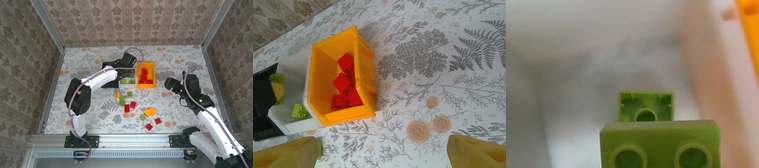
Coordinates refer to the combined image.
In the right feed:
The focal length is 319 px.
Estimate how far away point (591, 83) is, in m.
0.20
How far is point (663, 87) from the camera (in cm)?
20.6
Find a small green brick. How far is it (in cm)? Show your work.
Pixel: (647, 107)
Edges: (618, 107), (672, 107)
Size in pixels = 672 - 618 = 54 px
Physical size ≈ 3.0 cm
Distance from the camera = focal length · physical size / size in pixels = 319 · 3.0 / 54 = 17.7 cm
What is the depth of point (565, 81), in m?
0.20
